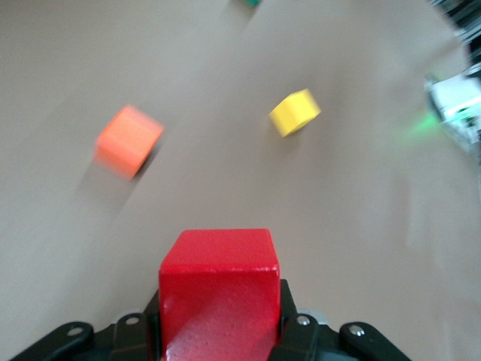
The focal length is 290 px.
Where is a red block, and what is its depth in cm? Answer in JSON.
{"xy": [219, 282], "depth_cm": 11.4}
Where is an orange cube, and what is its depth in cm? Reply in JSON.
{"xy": [125, 143], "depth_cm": 32.4}
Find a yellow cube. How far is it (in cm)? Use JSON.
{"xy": [297, 109], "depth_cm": 48.0}
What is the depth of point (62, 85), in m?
0.351
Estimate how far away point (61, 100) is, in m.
0.345
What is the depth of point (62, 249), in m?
0.293
